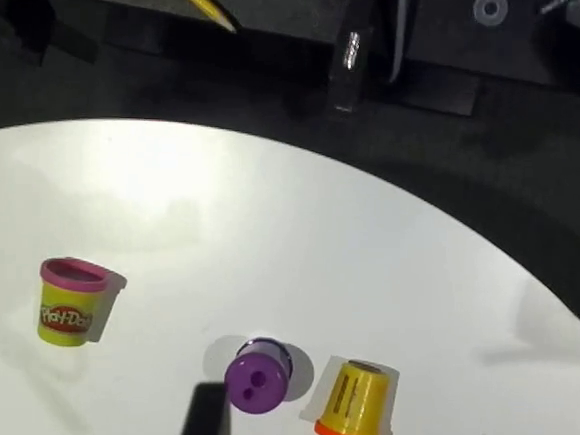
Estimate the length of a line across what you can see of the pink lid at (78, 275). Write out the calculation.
Real size ≈ 5.1 cm
Endpoints: (41, 268), (107, 281)
Size in pixels = √((107 − 41)² + (281 − 268)²) = 67 px
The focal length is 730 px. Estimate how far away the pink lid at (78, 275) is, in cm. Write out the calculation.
Distance = focal length × real size / size in pixels = 730 × 5.1 / 67 = 55.6 cm
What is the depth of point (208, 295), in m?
0.570
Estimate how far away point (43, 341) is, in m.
0.589
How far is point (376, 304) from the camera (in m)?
0.559
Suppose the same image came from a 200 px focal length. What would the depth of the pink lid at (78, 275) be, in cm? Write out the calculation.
Distance = focal length × real size / size in pixels = 200 × 5.1 / 67 = 15.2 cm
